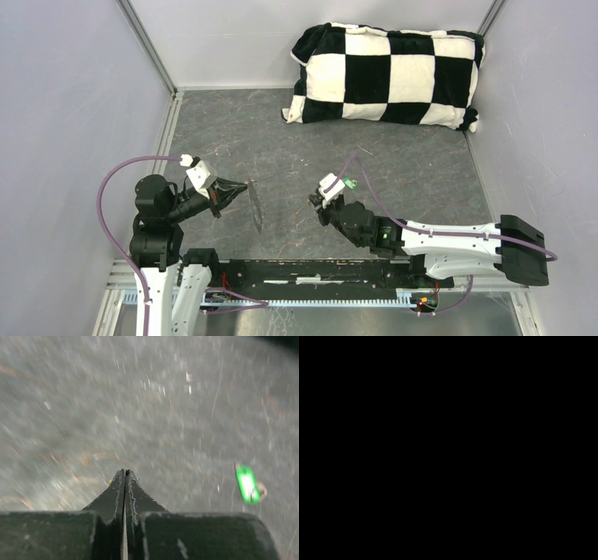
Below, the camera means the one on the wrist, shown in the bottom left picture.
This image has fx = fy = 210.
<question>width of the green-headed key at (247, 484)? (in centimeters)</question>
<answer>2.4 centimeters.</answer>
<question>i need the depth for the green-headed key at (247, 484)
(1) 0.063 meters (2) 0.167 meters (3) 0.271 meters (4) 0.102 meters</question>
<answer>(3)</answer>
